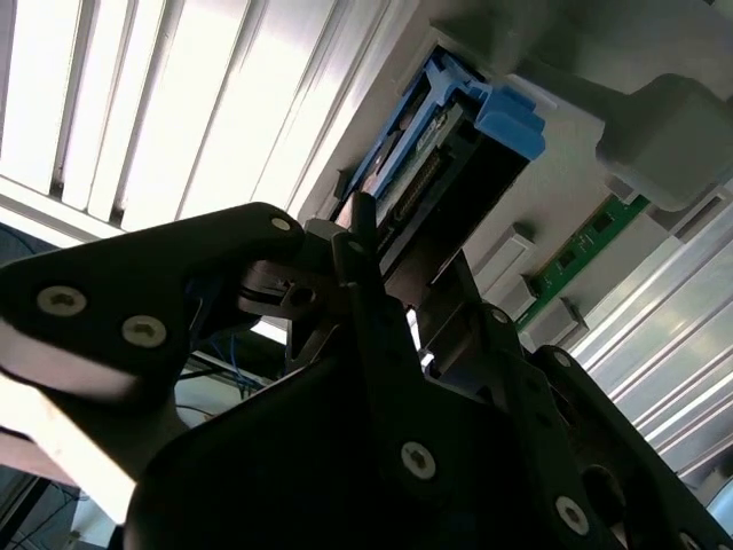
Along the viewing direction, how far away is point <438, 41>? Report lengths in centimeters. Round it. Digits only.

22

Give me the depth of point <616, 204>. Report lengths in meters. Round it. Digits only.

0.26

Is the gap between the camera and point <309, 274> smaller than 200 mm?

Yes.

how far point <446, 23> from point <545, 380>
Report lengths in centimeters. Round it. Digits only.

20

